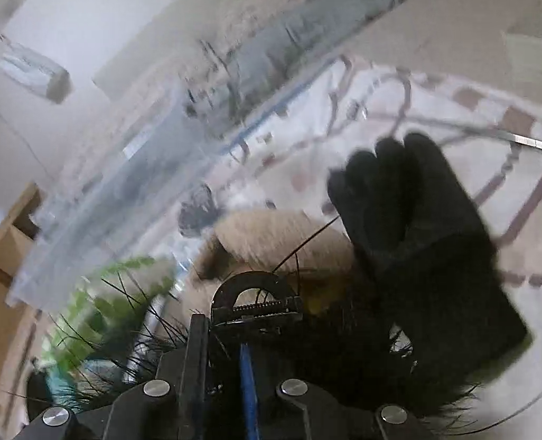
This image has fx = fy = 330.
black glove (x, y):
(426, 243)
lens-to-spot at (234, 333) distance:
4.3 inches
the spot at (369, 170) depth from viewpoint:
12.9 inches
